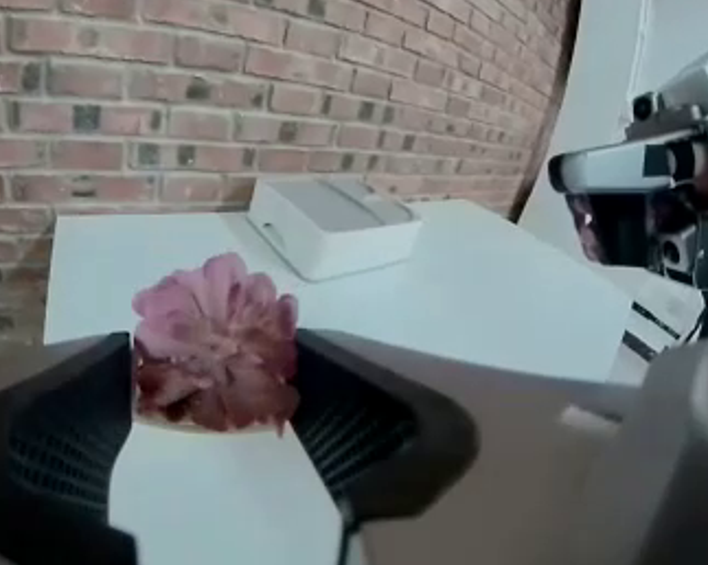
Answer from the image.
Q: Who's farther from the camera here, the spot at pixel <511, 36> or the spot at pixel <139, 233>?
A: The spot at pixel <511, 36>
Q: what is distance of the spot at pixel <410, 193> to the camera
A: 960 millimetres
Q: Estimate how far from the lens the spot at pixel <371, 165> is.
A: 778 millimetres
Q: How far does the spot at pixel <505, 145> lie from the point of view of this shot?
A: 1237 millimetres
